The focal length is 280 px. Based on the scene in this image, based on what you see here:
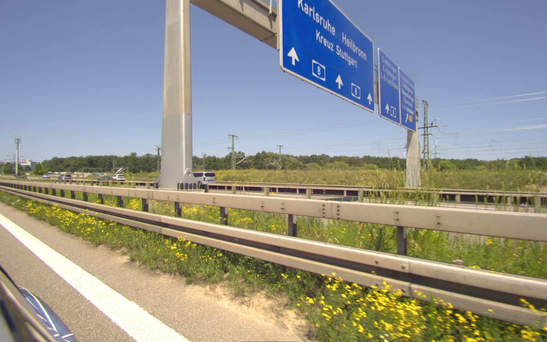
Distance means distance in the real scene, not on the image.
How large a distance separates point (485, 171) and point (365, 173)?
11.5m

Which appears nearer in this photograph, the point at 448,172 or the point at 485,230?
the point at 485,230

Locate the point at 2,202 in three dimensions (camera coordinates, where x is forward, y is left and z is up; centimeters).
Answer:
(1542, 1446, -173)

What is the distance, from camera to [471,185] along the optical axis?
2633 cm

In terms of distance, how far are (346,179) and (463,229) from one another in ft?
109

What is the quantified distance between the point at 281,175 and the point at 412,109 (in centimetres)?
2133

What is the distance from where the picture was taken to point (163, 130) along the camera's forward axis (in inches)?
321

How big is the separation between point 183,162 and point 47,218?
17.4ft

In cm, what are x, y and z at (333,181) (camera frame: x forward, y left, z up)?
(3488, -790, -143)

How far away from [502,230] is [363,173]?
3364 cm

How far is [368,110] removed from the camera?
16.5 metres

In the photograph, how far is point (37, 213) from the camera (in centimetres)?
951

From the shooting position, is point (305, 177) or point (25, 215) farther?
point (305, 177)

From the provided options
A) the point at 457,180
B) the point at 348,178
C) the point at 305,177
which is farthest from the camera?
the point at 305,177

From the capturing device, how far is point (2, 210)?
1286 centimetres

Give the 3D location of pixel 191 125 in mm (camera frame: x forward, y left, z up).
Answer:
(7856, 2146, 1193)

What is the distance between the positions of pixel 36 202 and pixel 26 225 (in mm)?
3191

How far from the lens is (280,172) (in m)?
43.3

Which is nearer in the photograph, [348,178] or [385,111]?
[385,111]

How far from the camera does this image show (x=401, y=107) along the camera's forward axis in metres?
21.3

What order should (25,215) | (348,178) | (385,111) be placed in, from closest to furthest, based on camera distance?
(25,215) → (385,111) → (348,178)

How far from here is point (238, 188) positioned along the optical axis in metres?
8.61

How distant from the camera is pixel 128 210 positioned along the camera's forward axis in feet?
35.8
